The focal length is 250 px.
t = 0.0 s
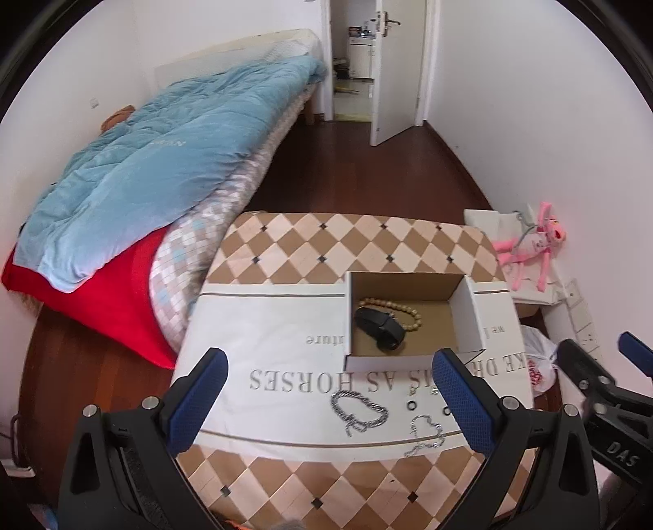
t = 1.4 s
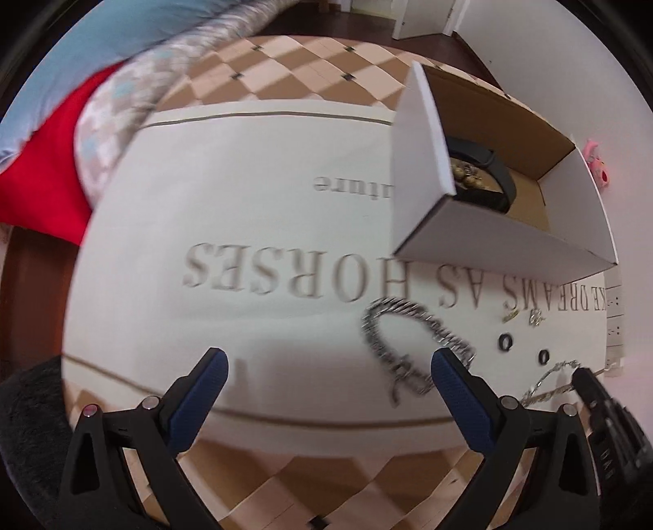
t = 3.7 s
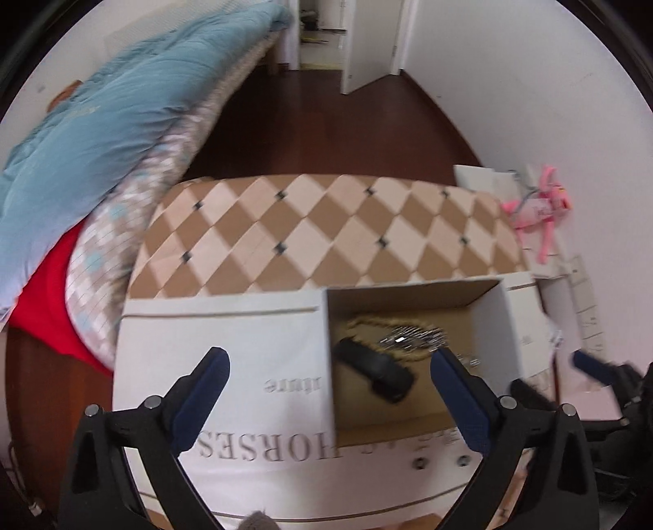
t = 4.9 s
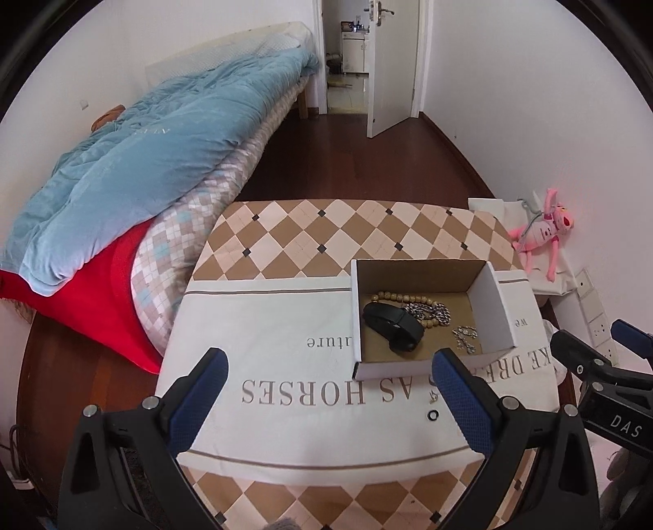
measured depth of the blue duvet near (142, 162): 13.4 in
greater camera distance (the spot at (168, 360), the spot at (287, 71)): The spot at (287, 71)
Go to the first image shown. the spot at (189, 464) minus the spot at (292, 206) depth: -40.1 in
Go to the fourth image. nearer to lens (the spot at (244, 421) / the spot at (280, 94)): The spot at (244, 421)
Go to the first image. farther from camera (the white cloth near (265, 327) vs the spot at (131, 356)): The spot at (131, 356)
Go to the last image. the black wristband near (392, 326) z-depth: 10.5 in
